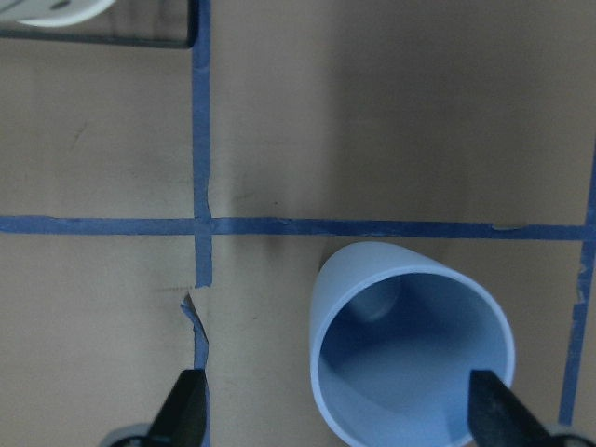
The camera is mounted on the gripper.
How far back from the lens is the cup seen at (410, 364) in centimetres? 20.9
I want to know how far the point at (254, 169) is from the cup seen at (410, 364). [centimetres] 12.6
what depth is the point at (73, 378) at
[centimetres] 24.7
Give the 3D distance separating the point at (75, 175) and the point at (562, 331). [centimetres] 29.1
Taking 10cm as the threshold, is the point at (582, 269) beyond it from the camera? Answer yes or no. Yes.
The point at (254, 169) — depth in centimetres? 22.9
